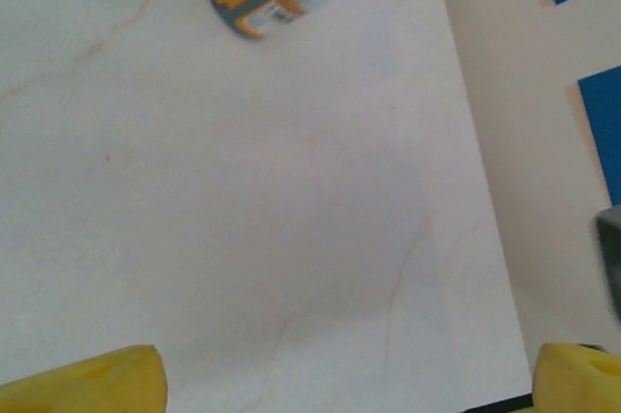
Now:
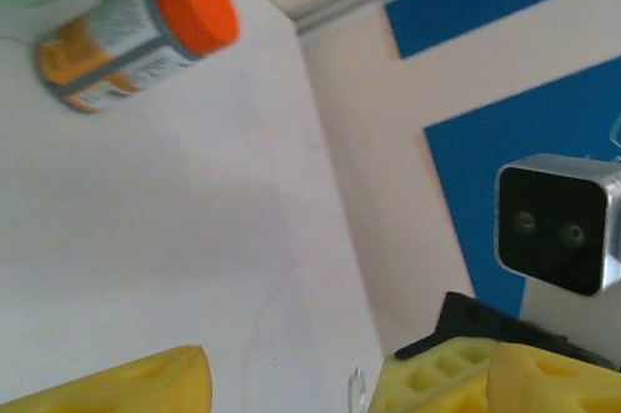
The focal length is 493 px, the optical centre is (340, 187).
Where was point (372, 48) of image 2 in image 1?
out of view
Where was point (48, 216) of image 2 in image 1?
[218, 134]
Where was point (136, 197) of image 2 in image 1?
[293, 126]
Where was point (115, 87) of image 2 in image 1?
[282, 9]
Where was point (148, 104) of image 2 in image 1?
[304, 36]
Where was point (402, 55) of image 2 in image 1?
out of view
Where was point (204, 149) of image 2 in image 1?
[354, 86]
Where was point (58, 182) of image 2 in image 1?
[227, 103]
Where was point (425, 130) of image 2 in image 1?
[580, 83]
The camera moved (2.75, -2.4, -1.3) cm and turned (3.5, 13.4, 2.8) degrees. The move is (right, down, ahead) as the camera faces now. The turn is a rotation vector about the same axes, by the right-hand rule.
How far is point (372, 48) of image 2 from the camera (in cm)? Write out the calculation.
Same point in image 1: out of view, so can't triangulate
Depth by eye ≈ 75.2 cm
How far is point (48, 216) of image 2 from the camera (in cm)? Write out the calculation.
Same point in image 1: (218, 134)
Lens distortion: small
Corrected for the turn = (218, 134) rotated by (-3.5, -13.4, -2.8) degrees = (84, 170)
Shift in y = 170 − 216 = -46 px
Pixels from centre = 170 − 187 = -17 px
Depth = (focal length × move down − pixels from centre × move ahead) / shift = (493 × (-2.4) − (-17) × (-1.3)) / (-46) = (-1183.2 − 22.1) / (-46) = -1205.3 / (-46) = 26.2 cm
